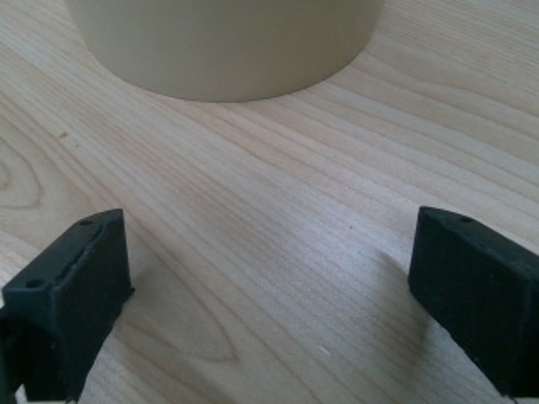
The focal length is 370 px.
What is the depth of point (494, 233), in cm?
7.4
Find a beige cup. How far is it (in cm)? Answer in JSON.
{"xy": [199, 49], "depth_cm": 11.6}
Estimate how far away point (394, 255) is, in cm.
10.6
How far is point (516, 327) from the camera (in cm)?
6.1
